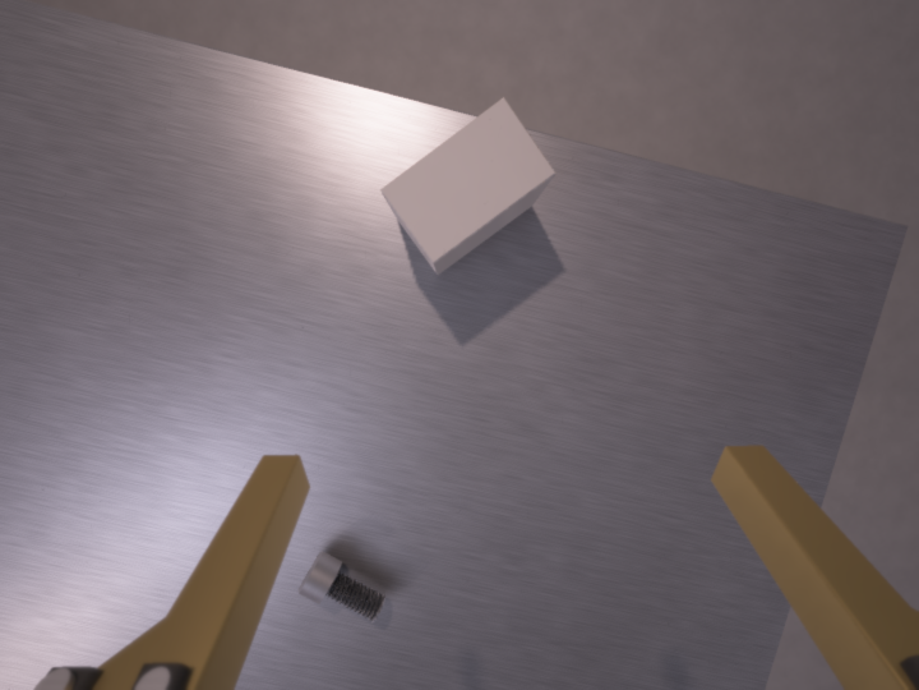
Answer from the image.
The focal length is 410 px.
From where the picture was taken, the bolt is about 309 mm away.
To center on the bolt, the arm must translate left.
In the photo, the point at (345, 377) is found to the left of the gripper.
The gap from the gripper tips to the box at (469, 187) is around 180 mm.
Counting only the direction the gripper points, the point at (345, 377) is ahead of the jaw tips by 183 mm.
